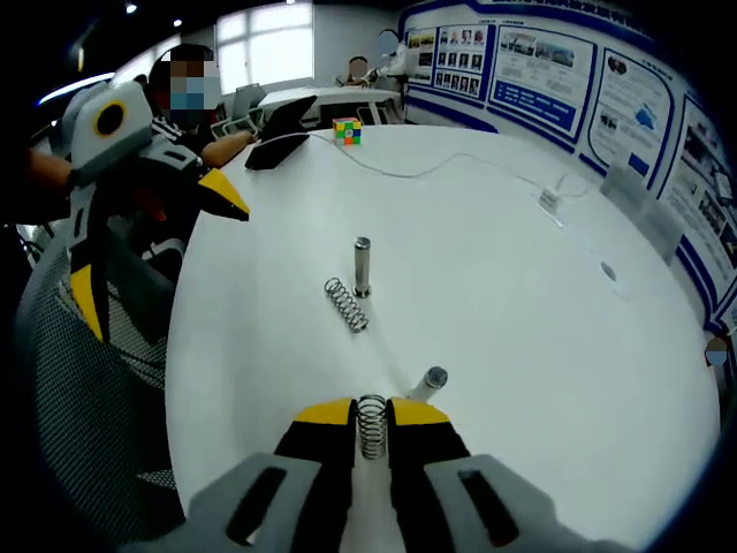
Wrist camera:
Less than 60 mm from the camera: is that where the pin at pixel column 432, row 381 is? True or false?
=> False.
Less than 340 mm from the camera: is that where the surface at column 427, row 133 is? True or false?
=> False.
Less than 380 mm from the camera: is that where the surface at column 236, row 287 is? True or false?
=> True.
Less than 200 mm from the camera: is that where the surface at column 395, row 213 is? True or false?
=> False.
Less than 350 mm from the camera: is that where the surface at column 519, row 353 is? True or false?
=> True.
